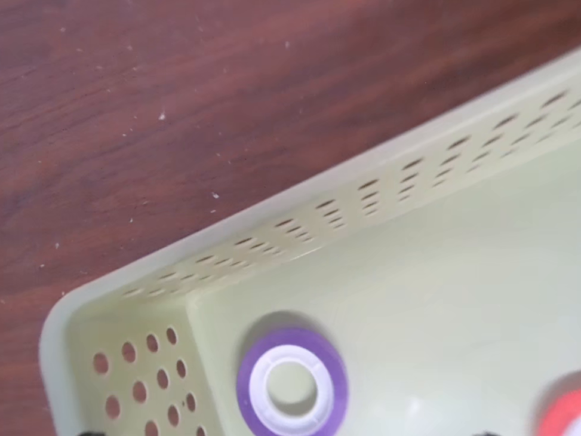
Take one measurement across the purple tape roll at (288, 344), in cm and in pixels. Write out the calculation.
Physical size ≈ 5.2 cm
Edges: (236, 390), (348, 390)
Size in pixels = 348 - 236 = 112 px
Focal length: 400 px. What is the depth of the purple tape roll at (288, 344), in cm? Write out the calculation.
Distance from the camera = focal length · physical size / size in pixels = 400 · 5.2 / 112 = 18.6 cm
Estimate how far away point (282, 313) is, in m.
0.198
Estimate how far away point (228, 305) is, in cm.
20.2
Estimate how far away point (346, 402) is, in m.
0.187
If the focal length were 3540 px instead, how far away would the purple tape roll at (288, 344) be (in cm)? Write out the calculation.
Distance from the camera = focal length · physical size / size in pixels = 3540 · 5.2 / 112 = 164.4 cm
